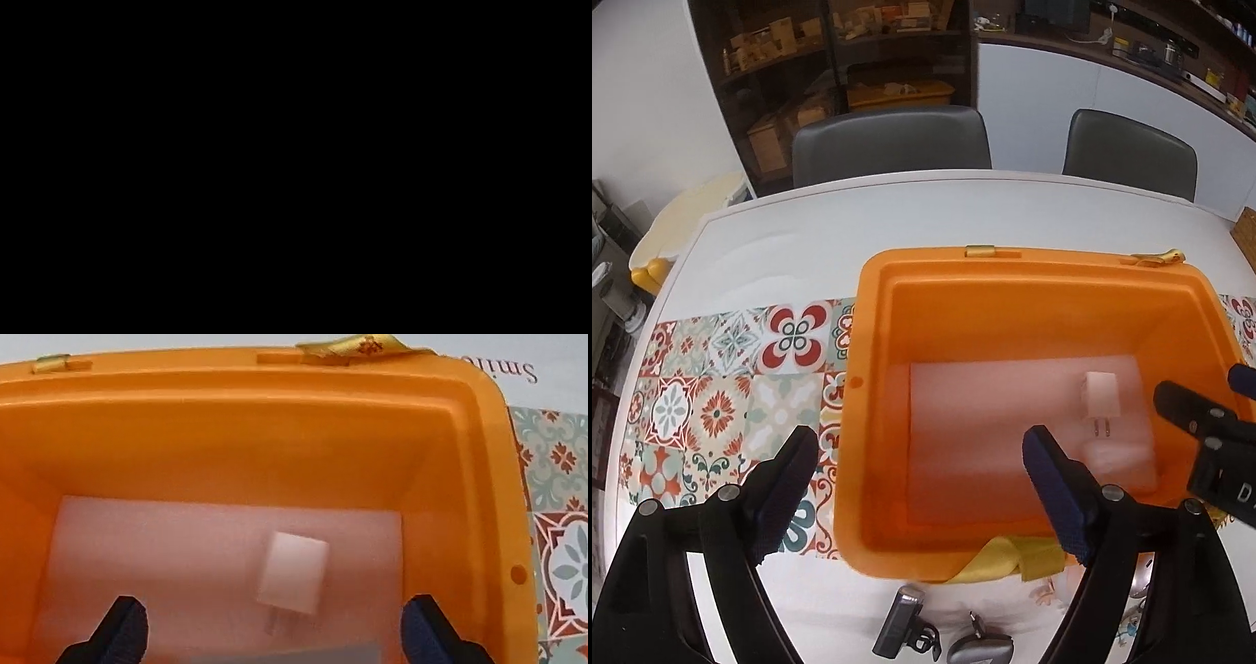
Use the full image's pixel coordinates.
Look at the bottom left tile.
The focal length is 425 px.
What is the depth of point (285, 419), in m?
0.20
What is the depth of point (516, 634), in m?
0.12
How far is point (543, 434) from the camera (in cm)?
31.5
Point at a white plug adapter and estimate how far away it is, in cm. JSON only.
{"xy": [294, 571], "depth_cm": 24.7}
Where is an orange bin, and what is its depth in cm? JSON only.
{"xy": [494, 445], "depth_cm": 15.2}
